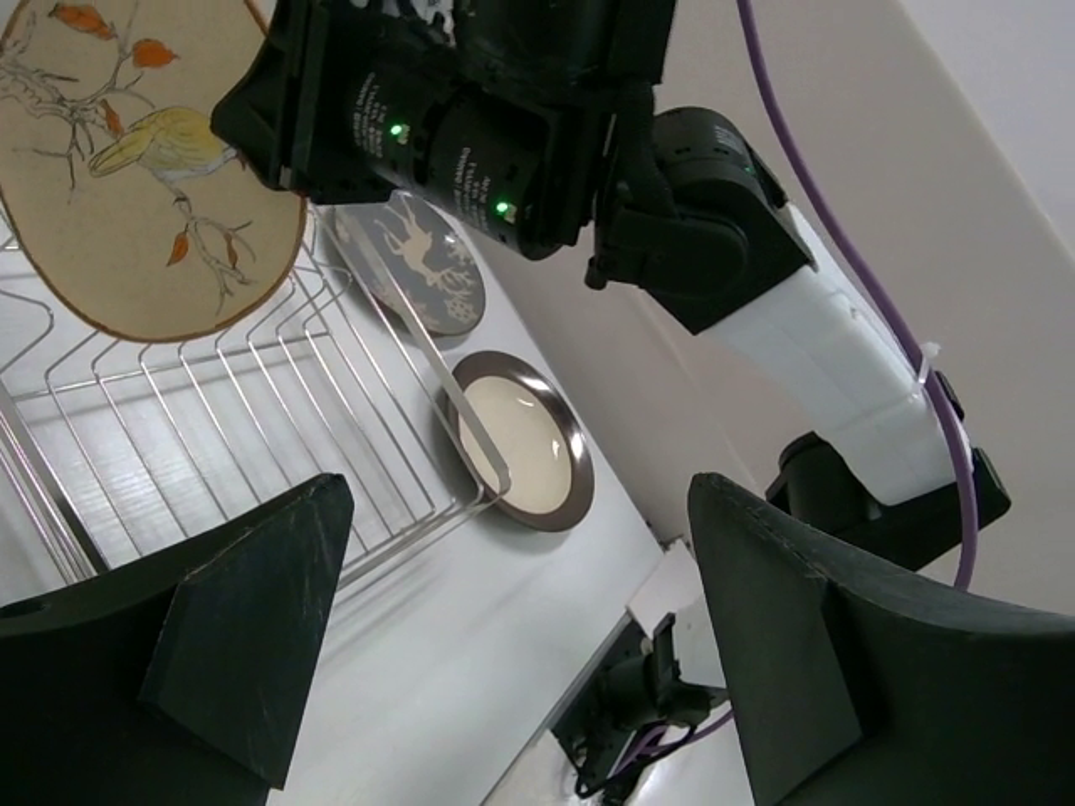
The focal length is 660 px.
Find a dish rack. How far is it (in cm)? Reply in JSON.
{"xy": [136, 445], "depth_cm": 45.7}
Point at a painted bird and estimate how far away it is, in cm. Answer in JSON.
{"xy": [173, 143], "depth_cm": 34.1}
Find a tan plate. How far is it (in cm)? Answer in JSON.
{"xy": [143, 222], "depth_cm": 35.1}
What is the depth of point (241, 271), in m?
0.342
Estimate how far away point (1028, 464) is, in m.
0.691
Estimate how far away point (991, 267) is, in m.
0.662
